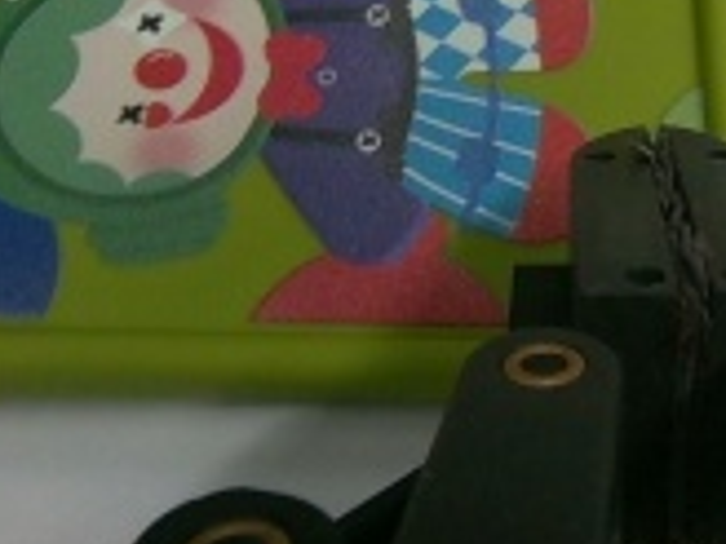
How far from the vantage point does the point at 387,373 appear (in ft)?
0.35

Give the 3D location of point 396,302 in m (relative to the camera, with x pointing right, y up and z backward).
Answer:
(0.004, -0.003, -0.109)

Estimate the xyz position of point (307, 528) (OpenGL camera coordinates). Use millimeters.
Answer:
(-3, -15, -60)

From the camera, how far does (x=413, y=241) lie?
4.40 inches

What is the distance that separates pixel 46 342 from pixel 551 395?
6.5 cm

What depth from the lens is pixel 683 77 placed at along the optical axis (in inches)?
4.65

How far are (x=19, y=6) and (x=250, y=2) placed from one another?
0.03 m

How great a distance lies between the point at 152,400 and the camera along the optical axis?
118mm

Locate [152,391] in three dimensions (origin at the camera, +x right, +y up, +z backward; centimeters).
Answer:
(-2.2, -1.3, -11.3)

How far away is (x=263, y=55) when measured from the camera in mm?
122

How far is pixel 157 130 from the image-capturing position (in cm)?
11.9

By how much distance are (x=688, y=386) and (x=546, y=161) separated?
0.169 ft

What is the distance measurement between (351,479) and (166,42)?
0.06 metres

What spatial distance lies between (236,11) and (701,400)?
8.1 centimetres

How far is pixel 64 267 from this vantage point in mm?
114

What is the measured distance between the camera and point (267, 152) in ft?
0.38

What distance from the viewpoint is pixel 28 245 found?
0.377 feet
